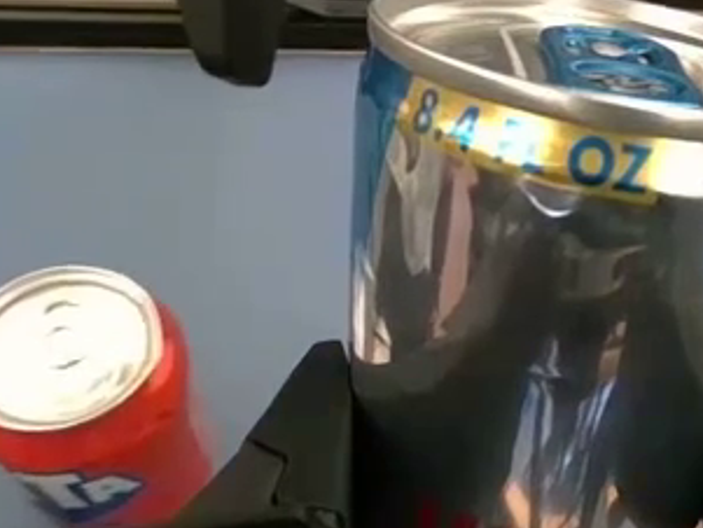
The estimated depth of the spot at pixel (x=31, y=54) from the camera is 48.1 cm.
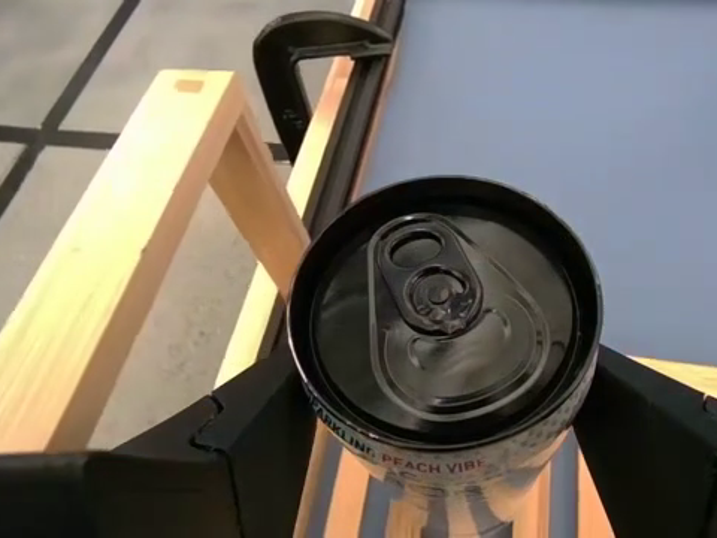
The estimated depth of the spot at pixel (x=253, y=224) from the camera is 17.1 cm.
